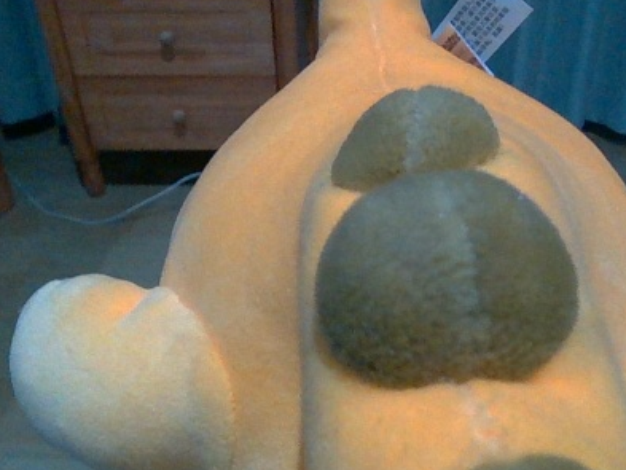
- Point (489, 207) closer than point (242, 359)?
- yes
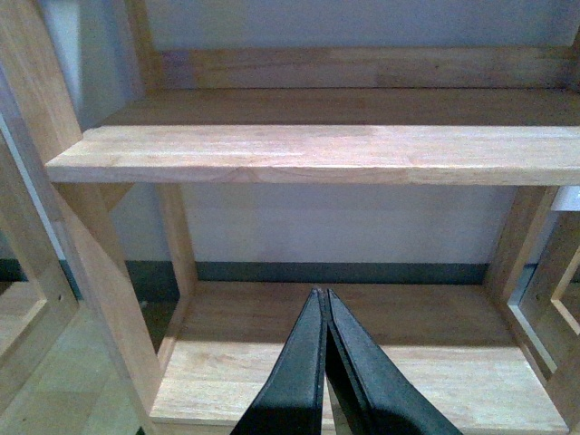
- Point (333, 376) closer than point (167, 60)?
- yes
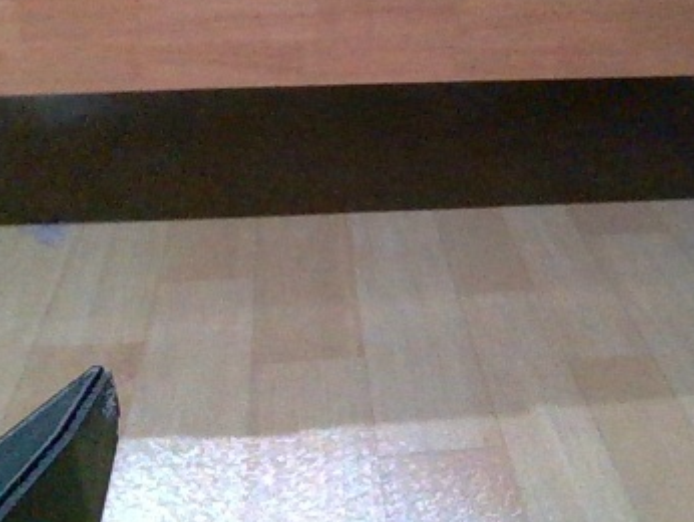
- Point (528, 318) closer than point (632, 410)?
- no
